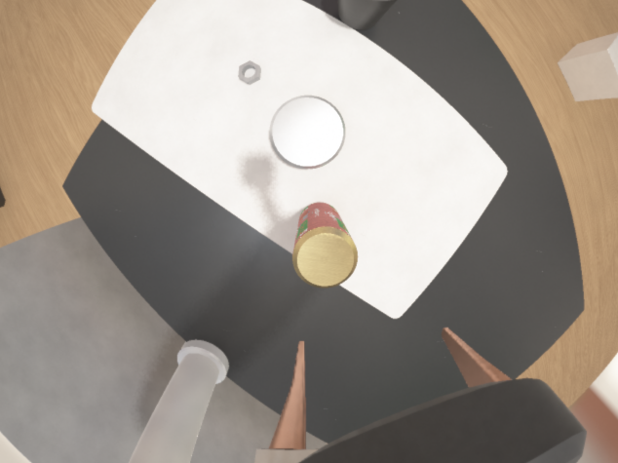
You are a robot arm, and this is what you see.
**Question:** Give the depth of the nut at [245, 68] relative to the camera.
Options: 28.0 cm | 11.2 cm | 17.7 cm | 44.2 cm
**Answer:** 28.0 cm

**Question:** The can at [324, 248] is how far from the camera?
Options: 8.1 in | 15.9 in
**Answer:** 8.1 in

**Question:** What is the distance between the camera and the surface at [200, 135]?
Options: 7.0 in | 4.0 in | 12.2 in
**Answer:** 12.2 in

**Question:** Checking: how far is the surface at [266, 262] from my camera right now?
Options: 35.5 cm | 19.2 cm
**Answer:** 35.5 cm

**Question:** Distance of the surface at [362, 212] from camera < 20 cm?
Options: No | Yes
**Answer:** No

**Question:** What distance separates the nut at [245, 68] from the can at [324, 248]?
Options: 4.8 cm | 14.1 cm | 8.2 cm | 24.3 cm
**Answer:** 24.3 cm

